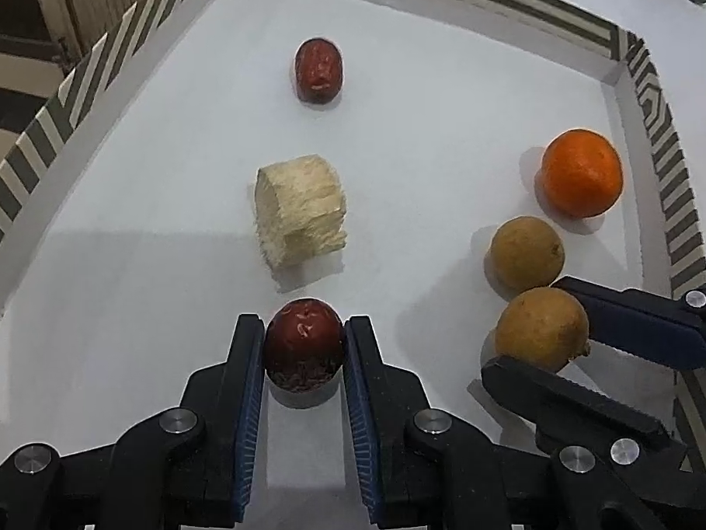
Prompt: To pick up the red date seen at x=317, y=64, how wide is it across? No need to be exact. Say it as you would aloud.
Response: two centimetres

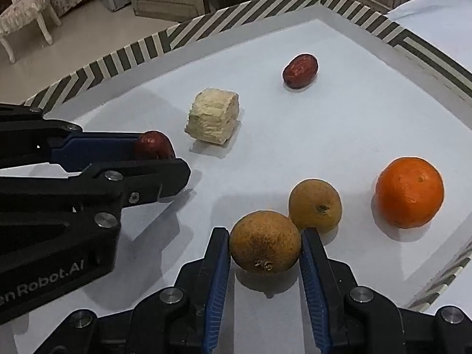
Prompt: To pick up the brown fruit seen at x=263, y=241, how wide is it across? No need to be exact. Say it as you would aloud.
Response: three centimetres

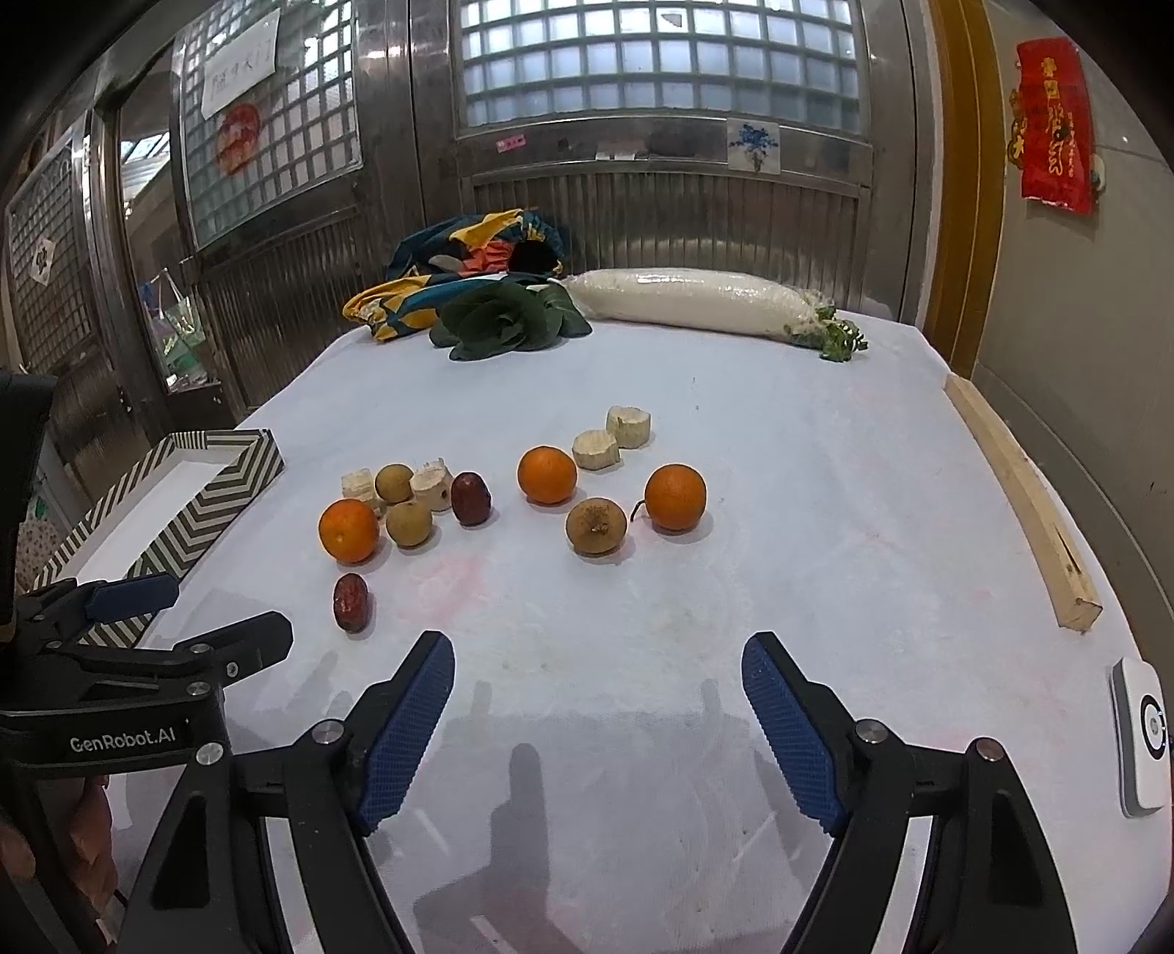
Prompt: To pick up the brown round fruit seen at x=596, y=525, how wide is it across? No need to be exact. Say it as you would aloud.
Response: three centimetres

